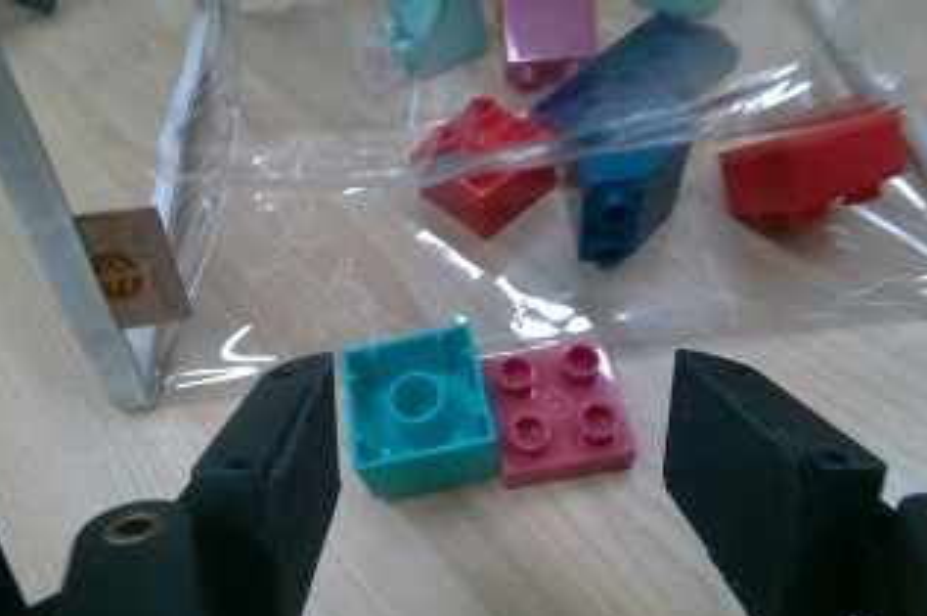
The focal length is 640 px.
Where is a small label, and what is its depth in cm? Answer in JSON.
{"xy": [127, 244], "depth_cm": 14.8}
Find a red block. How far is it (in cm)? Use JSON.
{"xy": [555, 394], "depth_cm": 15.5}
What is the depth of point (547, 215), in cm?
19.8
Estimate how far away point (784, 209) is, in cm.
16.4
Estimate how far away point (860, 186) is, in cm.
16.0
